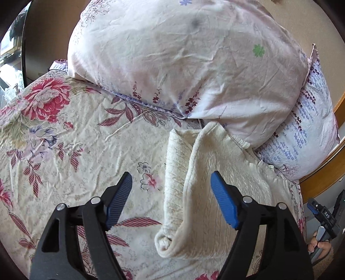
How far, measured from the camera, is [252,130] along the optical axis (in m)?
0.236

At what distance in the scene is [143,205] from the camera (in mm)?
143

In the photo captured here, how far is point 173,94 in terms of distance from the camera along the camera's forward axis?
0.685 ft

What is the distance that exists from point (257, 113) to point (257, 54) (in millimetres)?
109

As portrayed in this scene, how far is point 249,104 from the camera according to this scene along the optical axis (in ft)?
0.667

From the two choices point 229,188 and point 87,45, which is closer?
point 229,188

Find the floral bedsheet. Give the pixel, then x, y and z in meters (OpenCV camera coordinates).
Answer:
[64, 151], at (-0.141, 0.014, 0.133)

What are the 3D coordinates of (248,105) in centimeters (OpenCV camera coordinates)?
(13.7, -6.3, 20.4)

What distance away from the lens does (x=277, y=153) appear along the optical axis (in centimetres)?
30.6

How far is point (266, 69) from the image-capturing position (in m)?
0.158

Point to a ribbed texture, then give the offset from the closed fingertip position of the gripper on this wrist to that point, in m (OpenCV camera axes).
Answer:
(194,193), offset (0.030, 0.035, 0.032)

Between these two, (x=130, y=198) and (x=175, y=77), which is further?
(x=175, y=77)

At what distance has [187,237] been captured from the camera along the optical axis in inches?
4.76

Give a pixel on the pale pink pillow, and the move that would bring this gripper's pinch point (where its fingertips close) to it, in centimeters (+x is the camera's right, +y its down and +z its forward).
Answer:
(183, 64), offset (1.7, -14.5, 3.9)

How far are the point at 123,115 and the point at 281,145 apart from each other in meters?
0.411

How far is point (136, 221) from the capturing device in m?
0.127

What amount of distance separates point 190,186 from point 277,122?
24.8 centimetres

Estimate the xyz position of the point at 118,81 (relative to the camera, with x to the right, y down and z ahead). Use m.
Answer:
(-0.089, -0.099, 0.194)

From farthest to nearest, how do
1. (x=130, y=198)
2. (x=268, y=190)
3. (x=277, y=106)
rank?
(x=268, y=190) > (x=277, y=106) > (x=130, y=198)

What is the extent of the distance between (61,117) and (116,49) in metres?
0.135
